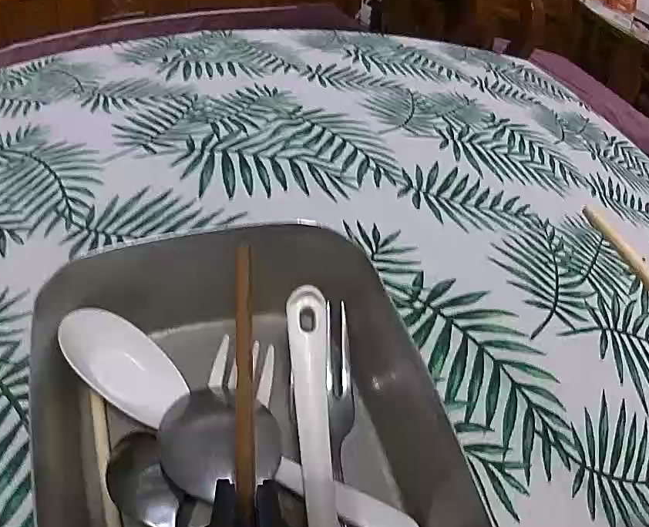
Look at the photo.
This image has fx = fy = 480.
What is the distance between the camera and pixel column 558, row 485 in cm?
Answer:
17.9 cm.
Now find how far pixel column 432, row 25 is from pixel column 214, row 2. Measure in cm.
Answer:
54.2 cm.
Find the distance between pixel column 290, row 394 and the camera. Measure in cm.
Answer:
18.6 cm.
